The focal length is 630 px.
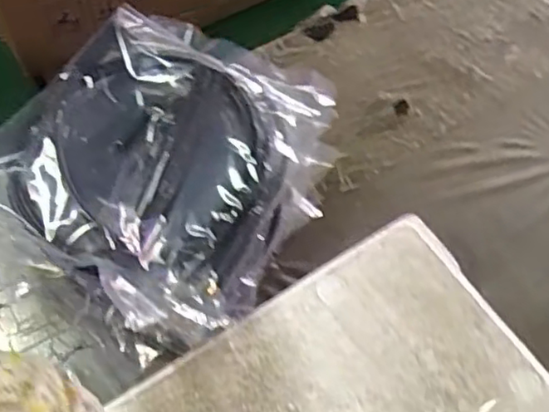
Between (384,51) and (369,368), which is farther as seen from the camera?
(384,51)

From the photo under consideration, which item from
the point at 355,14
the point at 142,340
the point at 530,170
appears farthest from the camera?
the point at 355,14

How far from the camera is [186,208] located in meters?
0.578

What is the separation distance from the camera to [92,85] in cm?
60.6

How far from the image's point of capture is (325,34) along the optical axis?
85.7 cm

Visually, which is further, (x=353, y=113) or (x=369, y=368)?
(x=353, y=113)

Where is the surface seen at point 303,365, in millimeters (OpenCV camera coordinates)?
(27, 146, 573)

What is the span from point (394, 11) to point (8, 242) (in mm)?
586

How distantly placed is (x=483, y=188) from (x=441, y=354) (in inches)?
10.03

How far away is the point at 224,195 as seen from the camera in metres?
0.589

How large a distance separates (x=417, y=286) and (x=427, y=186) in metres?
0.171

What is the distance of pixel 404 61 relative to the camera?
83.4 centimetres

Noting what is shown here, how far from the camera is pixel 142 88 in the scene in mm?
611

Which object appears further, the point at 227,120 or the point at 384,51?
the point at 384,51

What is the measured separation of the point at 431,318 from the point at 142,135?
32.6 cm

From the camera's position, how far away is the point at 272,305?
1.978 ft

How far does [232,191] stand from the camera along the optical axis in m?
0.597

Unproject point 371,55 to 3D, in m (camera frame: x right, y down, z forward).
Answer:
(0.128, -0.198, 0.838)

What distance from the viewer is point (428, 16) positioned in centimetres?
88.1

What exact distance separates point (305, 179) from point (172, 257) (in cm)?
21.0

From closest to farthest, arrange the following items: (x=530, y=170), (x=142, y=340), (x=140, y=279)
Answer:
(x=140, y=279)
(x=142, y=340)
(x=530, y=170)

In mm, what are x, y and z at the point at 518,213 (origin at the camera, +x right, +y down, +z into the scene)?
(286, 9, 747)

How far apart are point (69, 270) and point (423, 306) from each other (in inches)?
13.44
